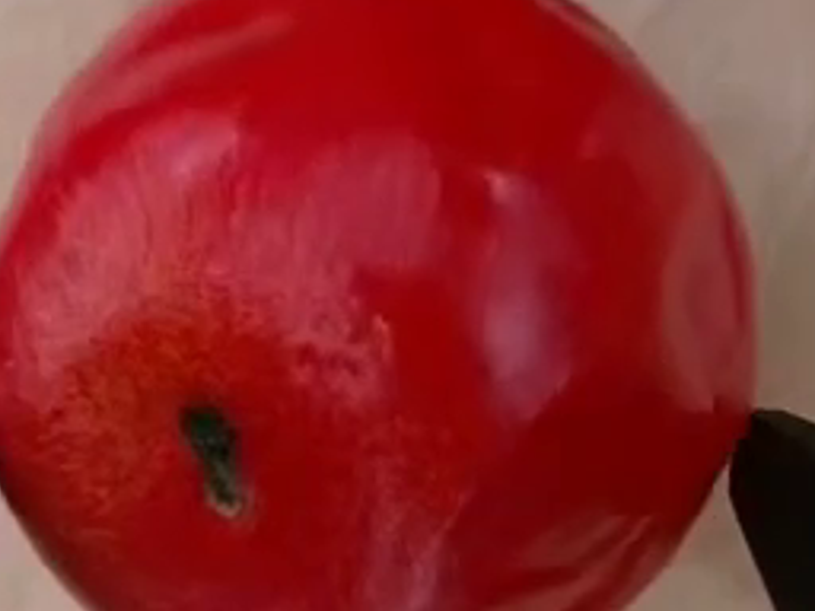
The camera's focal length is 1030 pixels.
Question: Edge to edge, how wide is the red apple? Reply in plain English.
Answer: It measures about 7.5 cm.

